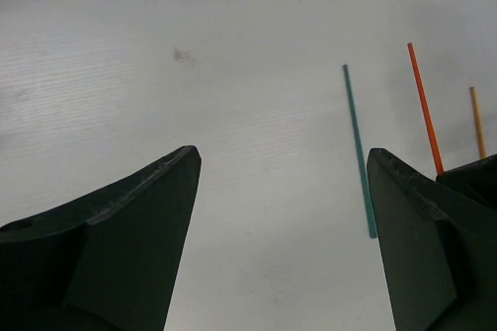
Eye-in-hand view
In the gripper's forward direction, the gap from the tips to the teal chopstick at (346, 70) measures 22.2 cm.
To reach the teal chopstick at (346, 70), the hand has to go right.
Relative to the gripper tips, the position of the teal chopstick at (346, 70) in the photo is higher.
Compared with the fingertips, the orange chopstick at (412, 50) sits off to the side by 14.1 cm right.
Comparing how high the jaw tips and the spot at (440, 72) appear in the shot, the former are lower.
